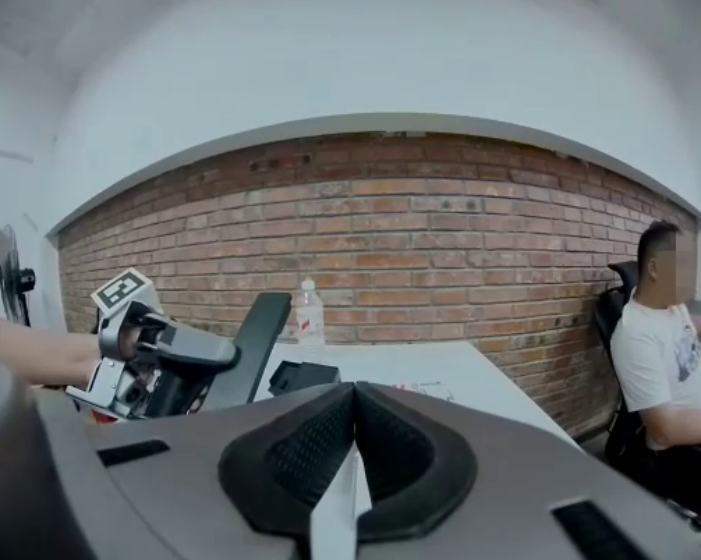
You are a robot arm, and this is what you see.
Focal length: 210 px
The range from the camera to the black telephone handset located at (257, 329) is 20.6 cm.
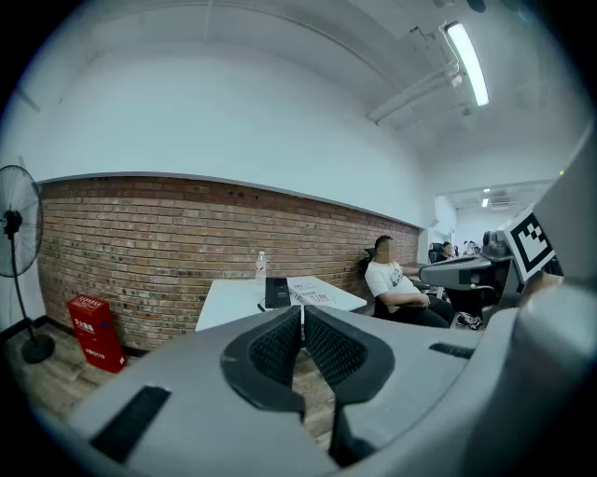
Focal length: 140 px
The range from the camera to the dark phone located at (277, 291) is 67.5 cm.
